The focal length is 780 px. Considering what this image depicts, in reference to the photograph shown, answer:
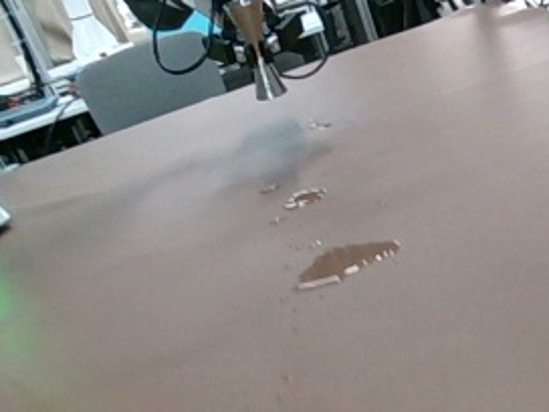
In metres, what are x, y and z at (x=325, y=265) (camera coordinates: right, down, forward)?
(0.043, 0.050, 0.651)

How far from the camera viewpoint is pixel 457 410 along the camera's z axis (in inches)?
15.35

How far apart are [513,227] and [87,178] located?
1002 millimetres

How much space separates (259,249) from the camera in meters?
0.756

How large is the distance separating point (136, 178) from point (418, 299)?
32.86 inches

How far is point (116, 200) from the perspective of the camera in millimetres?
1200

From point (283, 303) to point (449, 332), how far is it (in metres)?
0.172

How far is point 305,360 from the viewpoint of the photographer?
507 millimetres

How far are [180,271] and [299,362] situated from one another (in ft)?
0.946

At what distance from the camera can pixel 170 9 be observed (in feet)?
3.568

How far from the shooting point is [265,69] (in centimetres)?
109.2

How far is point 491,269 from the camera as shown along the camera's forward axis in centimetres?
52.7

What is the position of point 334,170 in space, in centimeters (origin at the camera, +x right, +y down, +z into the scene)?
(7.0, -4.0, 91.9)

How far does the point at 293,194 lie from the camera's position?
88.7 centimetres

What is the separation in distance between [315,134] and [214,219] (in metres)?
0.288

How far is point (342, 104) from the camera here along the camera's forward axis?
128.4cm

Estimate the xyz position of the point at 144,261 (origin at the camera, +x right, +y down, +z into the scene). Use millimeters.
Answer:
(-134, 60, 859)

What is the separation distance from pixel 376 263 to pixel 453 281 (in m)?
0.095
